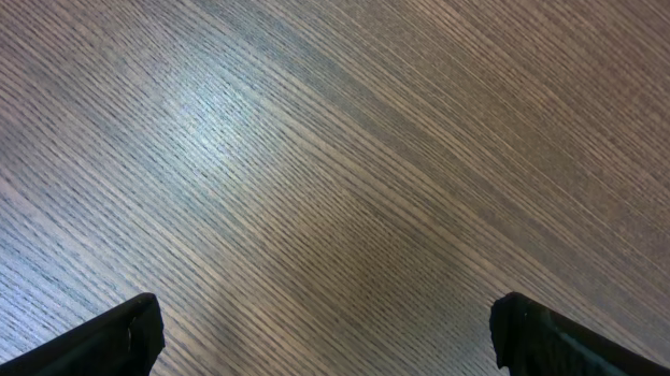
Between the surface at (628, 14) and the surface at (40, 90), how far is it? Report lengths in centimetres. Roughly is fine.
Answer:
About 28cm.
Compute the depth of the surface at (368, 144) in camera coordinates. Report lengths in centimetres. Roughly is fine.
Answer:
It's 16cm away.
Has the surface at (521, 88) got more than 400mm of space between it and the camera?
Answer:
no
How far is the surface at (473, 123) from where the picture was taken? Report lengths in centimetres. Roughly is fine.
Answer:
The surface at (473, 123) sits about 16cm away.
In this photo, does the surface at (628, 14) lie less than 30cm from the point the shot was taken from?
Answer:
yes
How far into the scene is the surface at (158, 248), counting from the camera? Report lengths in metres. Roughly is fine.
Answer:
About 0.14m from the camera.
